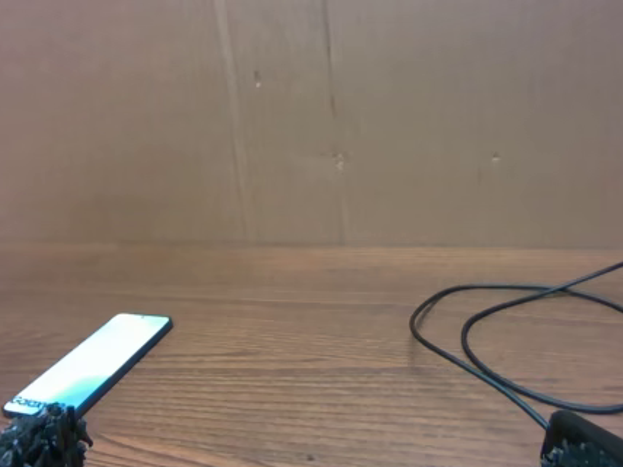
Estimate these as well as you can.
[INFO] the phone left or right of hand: left
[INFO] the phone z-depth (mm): 419
